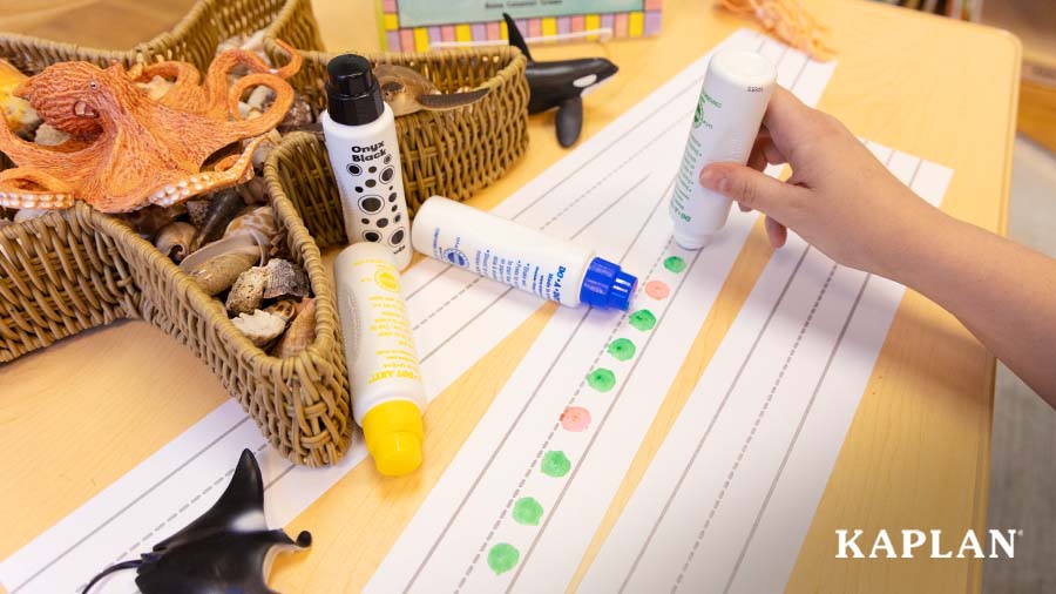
[request] depth of the white dauber bottle at (365, 157)
[reply] Roughly 575 millimetres
[request] Let me know the depth of the yellow bottle cap at (394, 437).
[reply] Roughly 531 millimetres
[request] Checking: how far is the white dauber bottle at (365, 157) from the seashell at (230, 247)?
[reply] Roughly 100 millimetres
